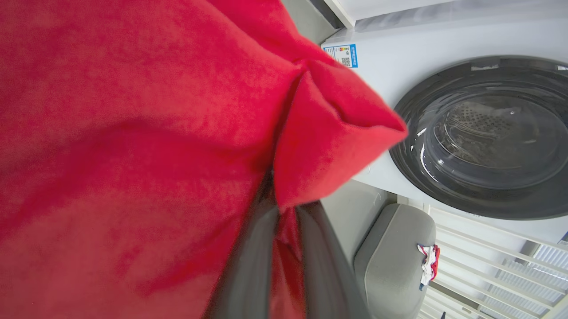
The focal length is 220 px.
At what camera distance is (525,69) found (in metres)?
0.328

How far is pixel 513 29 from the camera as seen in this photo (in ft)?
1.035

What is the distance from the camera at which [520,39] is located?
1.043 feet

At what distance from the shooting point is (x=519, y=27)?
313mm
